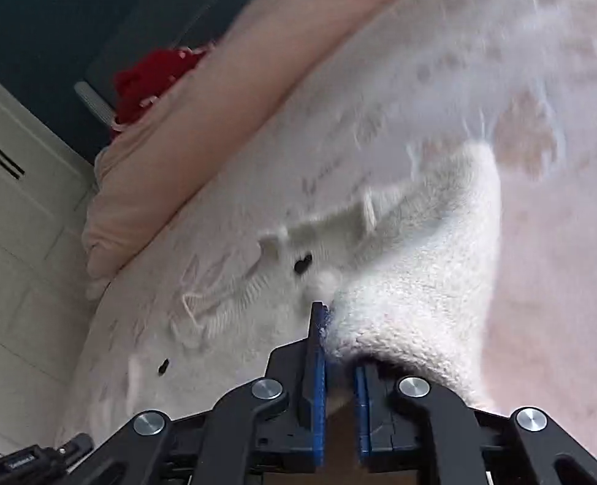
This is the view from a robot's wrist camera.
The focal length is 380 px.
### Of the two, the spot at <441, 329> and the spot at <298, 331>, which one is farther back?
The spot at <298, 331>.

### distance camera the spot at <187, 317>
39.9 cm.

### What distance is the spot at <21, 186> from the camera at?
148.6 cm.

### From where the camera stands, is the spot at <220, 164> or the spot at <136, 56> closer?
The spot at <220, 164>.

